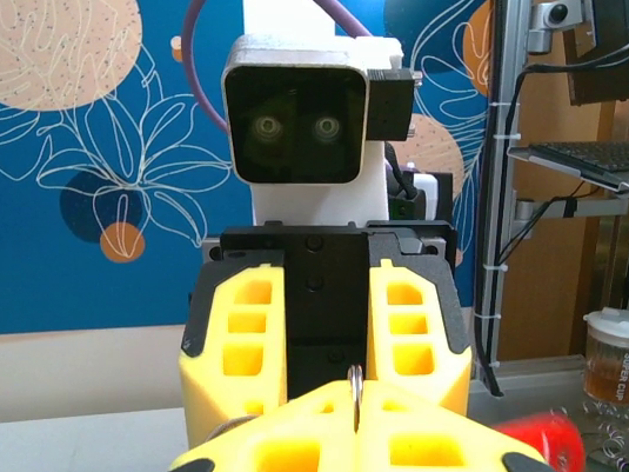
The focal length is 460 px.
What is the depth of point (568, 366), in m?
0.82
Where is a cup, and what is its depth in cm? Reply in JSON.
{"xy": [621, 334], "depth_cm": 68.1}
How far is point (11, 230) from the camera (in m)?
0.64
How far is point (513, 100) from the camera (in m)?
0.66
